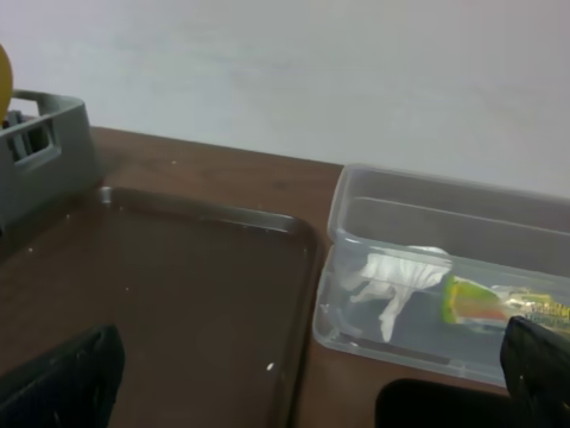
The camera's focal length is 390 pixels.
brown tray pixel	(x=166, y=299)
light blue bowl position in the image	Can't see any light blue bowl
